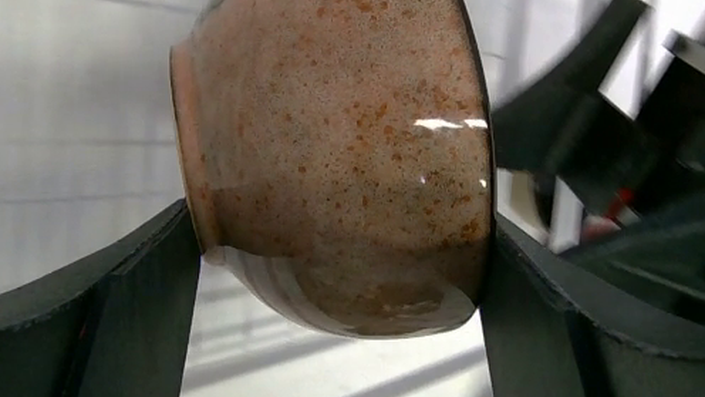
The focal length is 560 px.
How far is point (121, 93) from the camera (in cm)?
26.1
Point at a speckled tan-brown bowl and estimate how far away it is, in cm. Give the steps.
Pixel: (333, 108)
Endpoints: (179, 151), (487, 107)
Size in the image = √((487 − 179)² + (151 − 107)²) = 311 px
Physical size ≈ 7.0 cm
Distance = focal length × physical size / size in the image = 560 × 7.0 / 311 = 12.6 cm
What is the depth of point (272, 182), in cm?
11.7
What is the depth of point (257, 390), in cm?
33.1
